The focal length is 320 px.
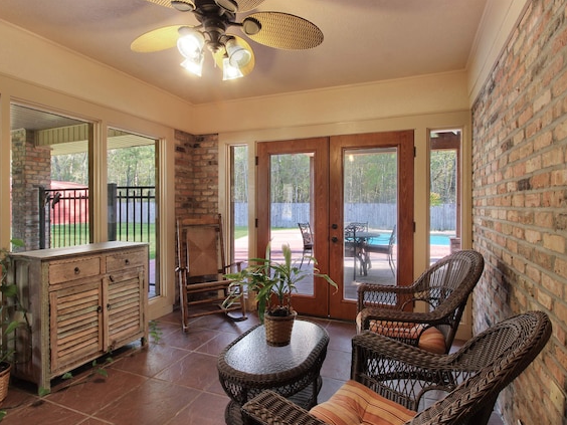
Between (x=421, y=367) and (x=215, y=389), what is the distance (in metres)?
1.52

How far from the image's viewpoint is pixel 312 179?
12.0 feet

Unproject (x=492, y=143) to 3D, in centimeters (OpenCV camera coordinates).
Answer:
(141, -47, 213)

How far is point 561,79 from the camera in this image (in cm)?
108

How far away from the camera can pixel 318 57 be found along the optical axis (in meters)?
2.76

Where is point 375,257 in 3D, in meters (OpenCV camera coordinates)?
(1.00, 0.49, 3.43)

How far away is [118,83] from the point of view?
316 cm

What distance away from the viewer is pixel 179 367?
8.39 ft

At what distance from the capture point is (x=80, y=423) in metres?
1.90

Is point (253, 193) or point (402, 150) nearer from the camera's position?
point (402, 150)

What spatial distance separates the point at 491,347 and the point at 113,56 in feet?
11.0

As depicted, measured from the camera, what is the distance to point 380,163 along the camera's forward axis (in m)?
3.37

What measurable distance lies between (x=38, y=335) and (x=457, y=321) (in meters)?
2.69

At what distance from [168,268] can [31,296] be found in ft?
5.50

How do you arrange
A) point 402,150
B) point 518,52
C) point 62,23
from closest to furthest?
point 518,52 < point 62,23 < point 402,150

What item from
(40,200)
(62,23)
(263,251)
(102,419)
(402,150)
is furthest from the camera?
(263,251)

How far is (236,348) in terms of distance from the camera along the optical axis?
6.34 feet

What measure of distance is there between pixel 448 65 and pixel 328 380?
9.47 feet

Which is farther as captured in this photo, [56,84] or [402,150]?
[402,150]

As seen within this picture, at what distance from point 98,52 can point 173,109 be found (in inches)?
44.3

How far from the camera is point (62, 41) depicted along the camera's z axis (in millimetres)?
2576

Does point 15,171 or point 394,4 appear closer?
point 394,4

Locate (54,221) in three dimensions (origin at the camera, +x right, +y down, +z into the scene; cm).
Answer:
(-202, 8, 289)
